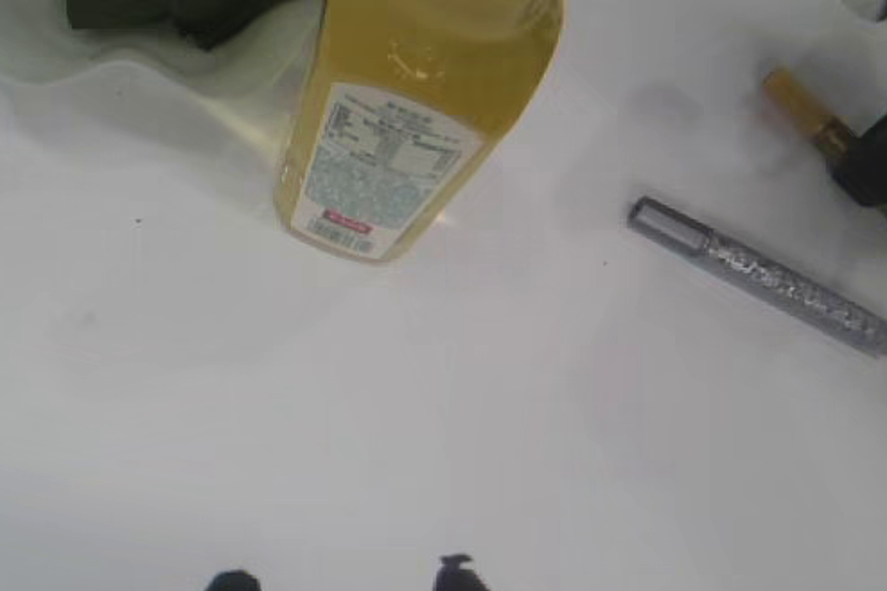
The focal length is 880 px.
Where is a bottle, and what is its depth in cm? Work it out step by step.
Position in the image: (421, 85)
Endpoints: (305, 86), (497, 140)
Apparent size = √((497 - 305)² + (140 - 86)²) = 199 px
Physical size ≈ 5.5 cm
Depth = focal length · physical size / apparent size = 880 · 5.5 / 199 = 24.3 cm
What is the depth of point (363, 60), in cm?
22.1
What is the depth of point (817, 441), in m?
0.377
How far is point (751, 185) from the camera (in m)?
0.385
